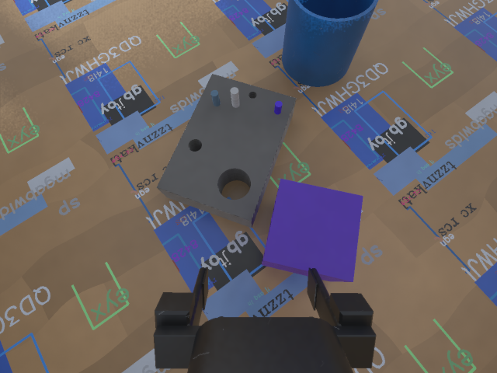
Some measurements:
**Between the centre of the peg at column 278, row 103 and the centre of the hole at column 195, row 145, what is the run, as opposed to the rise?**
7.7 centimeters

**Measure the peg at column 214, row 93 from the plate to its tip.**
1.5 centimeters

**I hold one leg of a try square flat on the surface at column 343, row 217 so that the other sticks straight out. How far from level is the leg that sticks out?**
90°

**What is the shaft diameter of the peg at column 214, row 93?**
0.6 centimeters

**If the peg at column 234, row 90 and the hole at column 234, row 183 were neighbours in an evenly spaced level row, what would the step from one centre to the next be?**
7.4 centimeters

